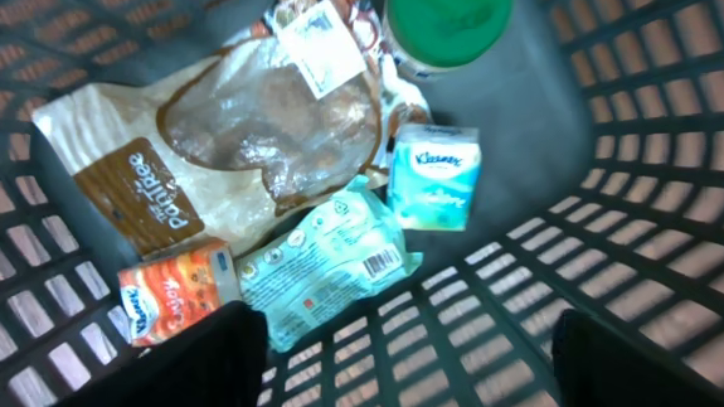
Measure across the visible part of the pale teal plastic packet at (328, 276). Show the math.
Real size ≈ 6.6 cm
Edges: (295, 227), (348, 304)
Size in the image = sqrt((348 - 295)^2 + (304 - 227)^2) = 93 px
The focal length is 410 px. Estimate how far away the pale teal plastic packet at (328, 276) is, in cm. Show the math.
Distance = focal length * real size / size in the image = 410 * 6.6 / 93 = 29.1 cm
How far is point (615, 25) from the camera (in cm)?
24.3
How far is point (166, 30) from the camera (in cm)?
25.3
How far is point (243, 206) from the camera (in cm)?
26.7
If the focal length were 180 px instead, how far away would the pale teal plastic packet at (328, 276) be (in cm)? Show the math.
Distance = focal length * real size / size in the image = 180 * 6.6 / 93 = 12.8 cm
